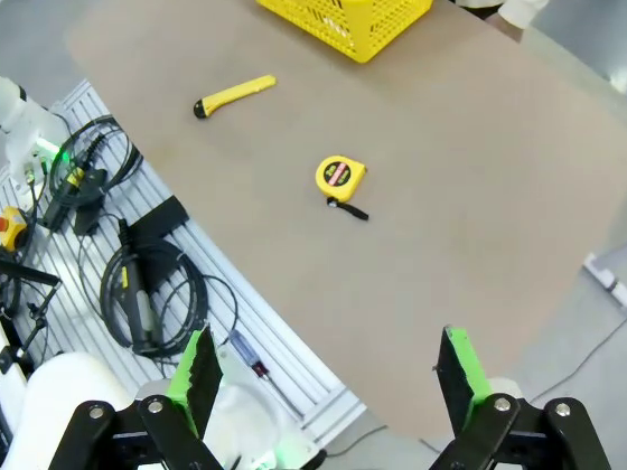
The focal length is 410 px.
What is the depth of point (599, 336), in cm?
124.2
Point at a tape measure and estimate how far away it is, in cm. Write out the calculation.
Position in the image: (339, 174)
Edges: (340, 155), (342, 208)
Span in the image = sqrt((342 - 340)^2 + (208 - 155)^2) = 53 px
True span ≈ 7.4 cm
Distance from the camera = focal length * true span / span in the image = 410 * 7.4 / 53 = 57.2 cm
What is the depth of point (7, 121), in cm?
68.1
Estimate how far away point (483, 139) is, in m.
0.564
